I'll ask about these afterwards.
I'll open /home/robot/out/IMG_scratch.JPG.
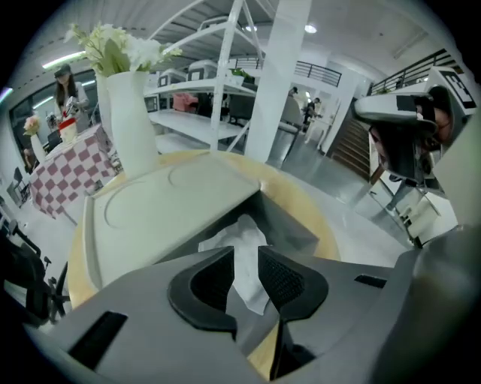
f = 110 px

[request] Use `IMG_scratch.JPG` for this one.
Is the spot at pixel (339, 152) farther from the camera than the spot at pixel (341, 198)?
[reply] Yes.
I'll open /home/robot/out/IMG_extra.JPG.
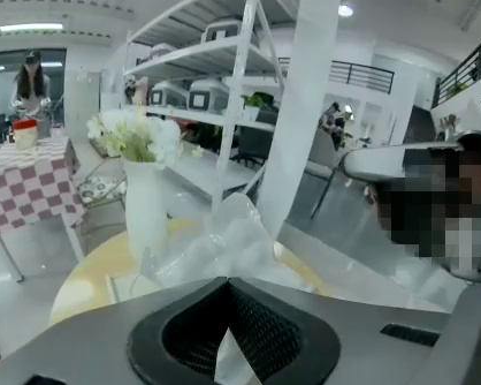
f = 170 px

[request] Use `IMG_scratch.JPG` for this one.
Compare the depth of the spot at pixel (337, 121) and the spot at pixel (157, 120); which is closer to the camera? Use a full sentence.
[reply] Measured from the camera, the closer of the spot at pixel (337, 121) and the spot at pixel (157, 120) is the spot at pixel (157, 120).
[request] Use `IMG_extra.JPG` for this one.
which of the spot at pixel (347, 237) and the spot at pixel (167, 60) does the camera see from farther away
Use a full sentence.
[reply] Looking at the spot at pixel (347, 237) and the spot at pixel (167, 60), the one further back is the spot at pixel (347, 237).
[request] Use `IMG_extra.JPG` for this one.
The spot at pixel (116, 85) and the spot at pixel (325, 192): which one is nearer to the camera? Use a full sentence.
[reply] Between the spot at pixel (116, 85) and the spot at pixel (325, 192), the one that comes first in depth is the spot at pixel (325, 192).
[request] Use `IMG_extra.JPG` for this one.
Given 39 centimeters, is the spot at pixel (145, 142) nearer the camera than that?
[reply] Yes.
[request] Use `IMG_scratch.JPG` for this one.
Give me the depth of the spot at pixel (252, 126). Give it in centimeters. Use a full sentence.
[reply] Seen from the camera, the spot at pixel (252, 126) lies at a depth of 104.9 centimeters.
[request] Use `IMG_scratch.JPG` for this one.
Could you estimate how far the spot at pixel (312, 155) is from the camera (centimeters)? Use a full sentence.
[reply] Measured from the camera, the spot at pixel (312, 155) is 210.8 centimeters away.
